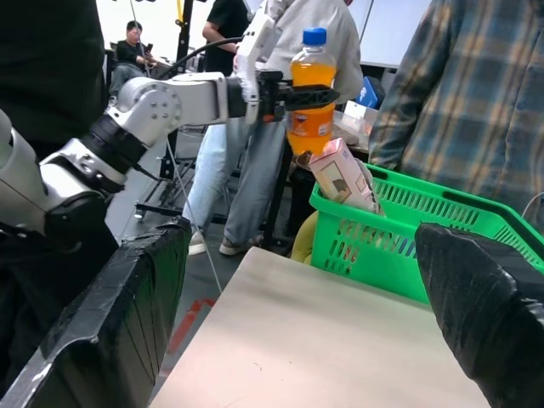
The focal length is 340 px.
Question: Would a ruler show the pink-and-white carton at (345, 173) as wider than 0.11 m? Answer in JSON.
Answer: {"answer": false}

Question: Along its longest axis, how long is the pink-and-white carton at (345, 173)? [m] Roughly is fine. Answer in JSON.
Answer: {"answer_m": 0.12}

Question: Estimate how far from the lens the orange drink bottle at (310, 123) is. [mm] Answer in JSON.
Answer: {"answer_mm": 452}

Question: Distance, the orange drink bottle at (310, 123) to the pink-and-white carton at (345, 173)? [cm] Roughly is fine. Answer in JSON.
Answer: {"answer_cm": 10}

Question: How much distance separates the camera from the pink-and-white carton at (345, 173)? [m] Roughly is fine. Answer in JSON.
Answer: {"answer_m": 0.51}

